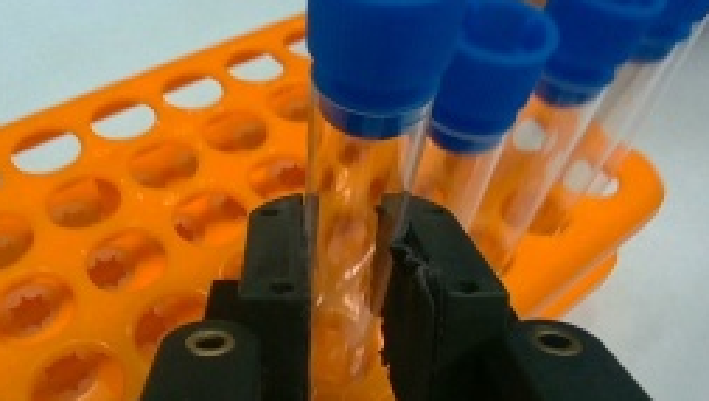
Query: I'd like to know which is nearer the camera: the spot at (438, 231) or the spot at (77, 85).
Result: That's the spot at (438, 231).
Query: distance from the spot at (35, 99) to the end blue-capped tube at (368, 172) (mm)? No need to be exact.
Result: Best guess: 219 mm.
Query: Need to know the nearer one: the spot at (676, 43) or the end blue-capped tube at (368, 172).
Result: The closer one is the end blue-capped tube at (368, 172).
